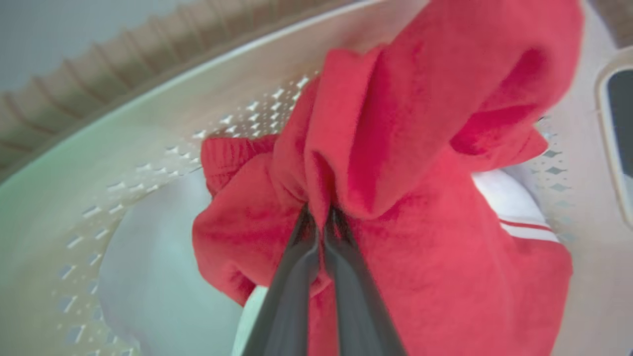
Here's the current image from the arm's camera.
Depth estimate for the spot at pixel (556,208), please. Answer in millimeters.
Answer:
156 mm
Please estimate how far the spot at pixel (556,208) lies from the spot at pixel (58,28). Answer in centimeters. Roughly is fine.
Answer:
33 cm
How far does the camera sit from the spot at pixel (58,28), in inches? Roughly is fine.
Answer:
5 in
